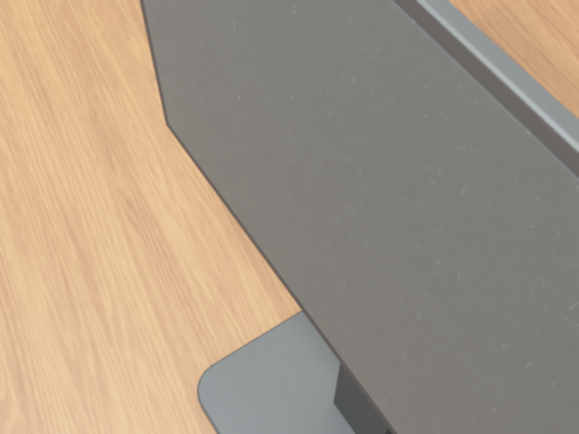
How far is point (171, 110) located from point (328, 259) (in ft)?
0.678

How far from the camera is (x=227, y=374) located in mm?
625

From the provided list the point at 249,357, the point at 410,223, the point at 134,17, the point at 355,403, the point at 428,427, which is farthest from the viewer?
the point at 134,17

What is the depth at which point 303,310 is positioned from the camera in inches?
20.30

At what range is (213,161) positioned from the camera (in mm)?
527

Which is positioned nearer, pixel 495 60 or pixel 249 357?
pixel 495 60

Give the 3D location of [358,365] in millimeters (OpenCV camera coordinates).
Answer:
(42, 91, 465)

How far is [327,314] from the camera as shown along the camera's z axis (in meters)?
0.469

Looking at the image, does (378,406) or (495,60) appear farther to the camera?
(378,406)

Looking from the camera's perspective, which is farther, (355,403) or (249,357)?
(249,357)

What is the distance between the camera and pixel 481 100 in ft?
0.734

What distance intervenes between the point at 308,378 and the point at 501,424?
0.312 metres

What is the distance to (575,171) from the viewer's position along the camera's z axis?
20.4cm

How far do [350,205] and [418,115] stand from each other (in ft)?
0.319

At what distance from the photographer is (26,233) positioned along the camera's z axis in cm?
70.5

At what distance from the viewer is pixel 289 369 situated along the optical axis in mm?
627

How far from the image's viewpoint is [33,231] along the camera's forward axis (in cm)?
70.7

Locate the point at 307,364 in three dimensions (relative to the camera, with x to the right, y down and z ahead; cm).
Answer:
(1.5, 12.2, 63.0)

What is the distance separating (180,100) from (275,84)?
180 millimetres

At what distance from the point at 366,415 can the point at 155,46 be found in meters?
0.297

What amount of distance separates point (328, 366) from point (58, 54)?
0.457 meters

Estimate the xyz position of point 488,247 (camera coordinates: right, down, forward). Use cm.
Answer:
(6.9, 1.1, 26.2)

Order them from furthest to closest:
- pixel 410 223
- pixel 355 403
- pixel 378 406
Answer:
pixel 355 403, pixel 378 406, pixel 410 223
